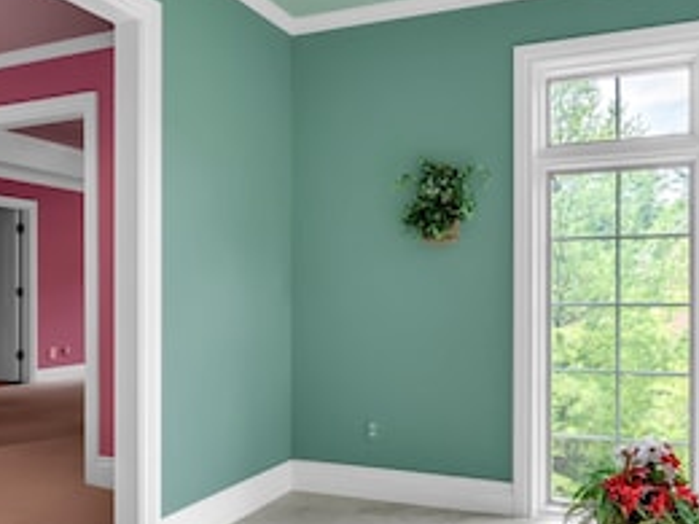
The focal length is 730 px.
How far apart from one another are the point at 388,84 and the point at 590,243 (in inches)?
54.4

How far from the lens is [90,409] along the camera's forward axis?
4.39 meters

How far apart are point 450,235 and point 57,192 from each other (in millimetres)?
6924

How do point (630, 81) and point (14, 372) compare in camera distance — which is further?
point (14, 372)

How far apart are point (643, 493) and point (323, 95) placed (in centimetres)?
266

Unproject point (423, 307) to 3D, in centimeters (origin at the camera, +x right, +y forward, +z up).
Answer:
(41, 394, -26)

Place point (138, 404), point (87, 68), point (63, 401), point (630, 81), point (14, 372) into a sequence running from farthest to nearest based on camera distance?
point (14, 372) > point (63, 401) > point (87, 68) > point (630, 81) > point (138, 404)

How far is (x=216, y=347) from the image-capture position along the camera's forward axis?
357 cm

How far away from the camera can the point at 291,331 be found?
14.0 ft

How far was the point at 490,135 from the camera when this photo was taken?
3820mm

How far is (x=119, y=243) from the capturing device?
309cm

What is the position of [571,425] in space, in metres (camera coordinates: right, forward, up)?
(1.15, 3.70, -0.85)

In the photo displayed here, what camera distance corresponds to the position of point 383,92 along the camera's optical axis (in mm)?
4075

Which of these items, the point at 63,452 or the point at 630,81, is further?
the point at 63,452

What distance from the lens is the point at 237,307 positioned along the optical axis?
12.3 ft

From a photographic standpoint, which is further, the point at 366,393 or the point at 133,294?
the point at 366,393

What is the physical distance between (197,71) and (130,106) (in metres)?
0.50

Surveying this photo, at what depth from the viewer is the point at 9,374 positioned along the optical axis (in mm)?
9158

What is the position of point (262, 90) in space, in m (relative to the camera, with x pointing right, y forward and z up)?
(-0.46, 4.01, 0.91)

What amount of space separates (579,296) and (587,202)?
48cm

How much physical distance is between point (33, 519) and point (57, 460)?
1409mm

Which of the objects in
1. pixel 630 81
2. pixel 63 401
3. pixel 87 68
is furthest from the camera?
pixel 63 401

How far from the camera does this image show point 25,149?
26.0 ft
